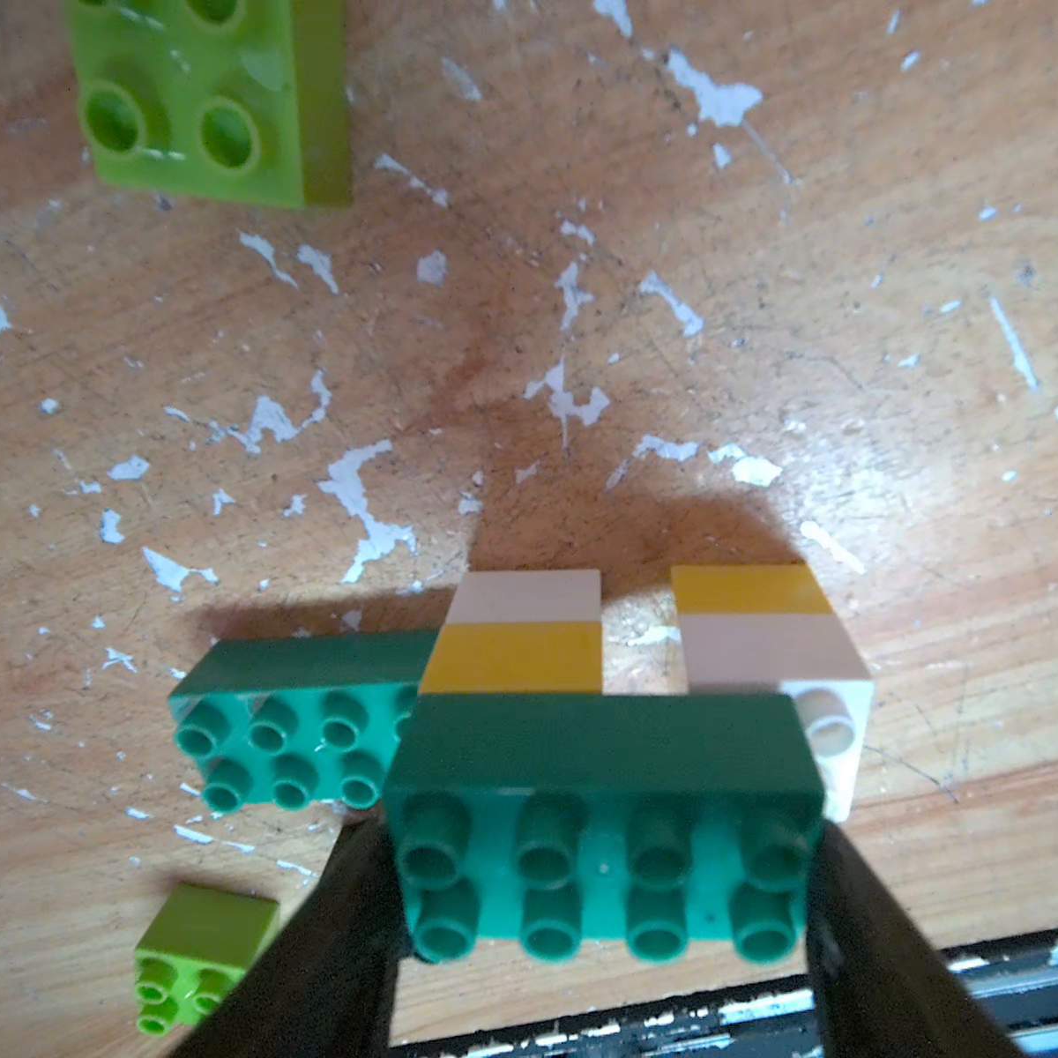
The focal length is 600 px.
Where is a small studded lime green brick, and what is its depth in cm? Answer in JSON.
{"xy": [207, 938], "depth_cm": 17.4}
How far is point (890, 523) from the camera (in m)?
0.131
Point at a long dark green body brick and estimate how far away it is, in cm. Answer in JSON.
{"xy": [589, 817], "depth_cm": 8.3}
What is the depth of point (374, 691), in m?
0.129
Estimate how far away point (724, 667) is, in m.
0.107
